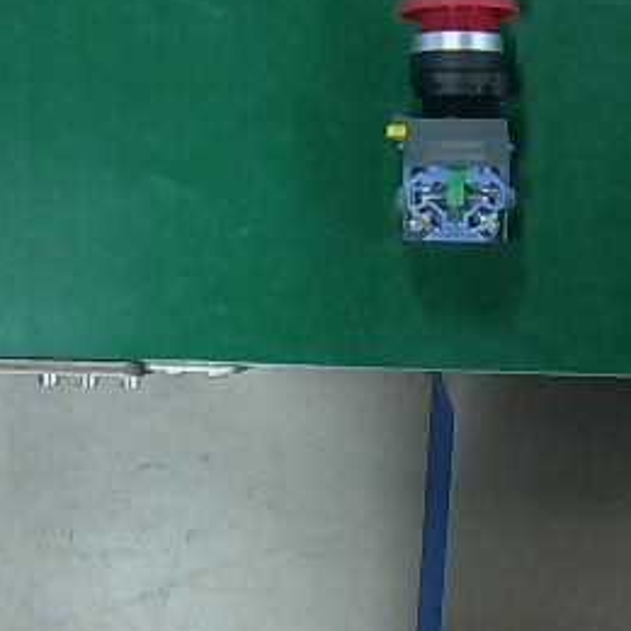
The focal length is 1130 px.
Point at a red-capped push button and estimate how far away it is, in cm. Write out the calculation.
Location: (450, 10)
Endpoints: (396, 9), (518, 9)
Size in pixels = 518 − 396 = 122 px
Actual size ≈ 4.0 cm
Distance from the camera = focal length × actual size ÷ size in pixels = 1130 × 4.0 ÷ 122 = 37.0 cm
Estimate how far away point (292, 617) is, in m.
0.469
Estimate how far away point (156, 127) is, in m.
0.382
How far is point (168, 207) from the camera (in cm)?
38.5
